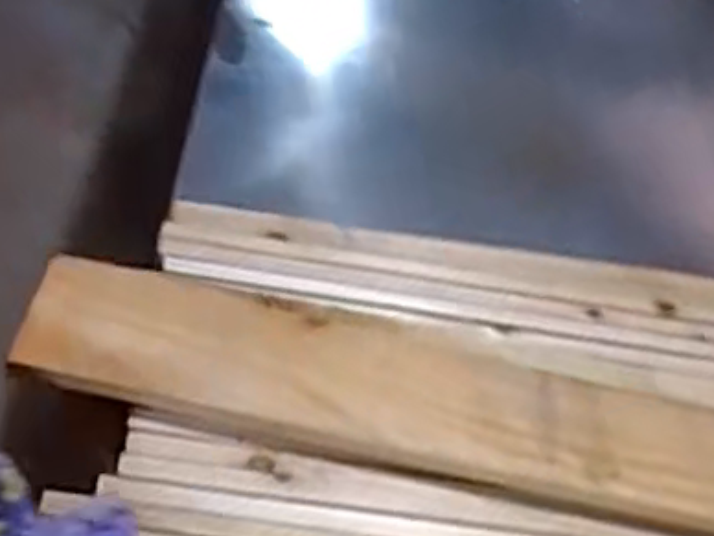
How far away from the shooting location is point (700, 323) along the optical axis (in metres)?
0.755

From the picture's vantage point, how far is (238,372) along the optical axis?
61.8cm

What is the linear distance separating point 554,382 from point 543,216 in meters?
1.336

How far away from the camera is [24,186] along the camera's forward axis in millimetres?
1684

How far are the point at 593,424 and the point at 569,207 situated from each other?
4.485 feet

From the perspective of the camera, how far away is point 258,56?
958 millimetres

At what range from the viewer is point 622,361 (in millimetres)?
702

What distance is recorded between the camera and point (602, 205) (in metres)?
1.892

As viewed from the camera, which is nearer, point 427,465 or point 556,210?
point 427,465

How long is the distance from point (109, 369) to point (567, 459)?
0.268 m

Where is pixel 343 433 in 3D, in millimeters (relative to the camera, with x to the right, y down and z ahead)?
(-8, 96, 620)

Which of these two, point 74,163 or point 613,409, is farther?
point 74,163

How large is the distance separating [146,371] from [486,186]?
57.34 inches

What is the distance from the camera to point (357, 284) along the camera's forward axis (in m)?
0.713

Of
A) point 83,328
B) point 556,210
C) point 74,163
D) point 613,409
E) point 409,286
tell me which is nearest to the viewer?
point 83,328

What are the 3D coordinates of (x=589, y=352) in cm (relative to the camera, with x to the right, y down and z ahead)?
(15.0, 5.4, 70.0)

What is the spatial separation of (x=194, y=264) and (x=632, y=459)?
298 mm

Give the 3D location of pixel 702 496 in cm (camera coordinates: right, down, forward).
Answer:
(20.2, 13.3, 64.4)

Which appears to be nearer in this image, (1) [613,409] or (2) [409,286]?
(1) [613,409]

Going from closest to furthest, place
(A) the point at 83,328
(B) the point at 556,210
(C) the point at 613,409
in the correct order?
1. (A) the point at 83,328
2. (C) the point at 613,409
3. (B) the point at 556,210

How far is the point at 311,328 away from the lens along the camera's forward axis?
640mm

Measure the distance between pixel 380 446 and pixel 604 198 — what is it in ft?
4.472

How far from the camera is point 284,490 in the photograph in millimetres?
607
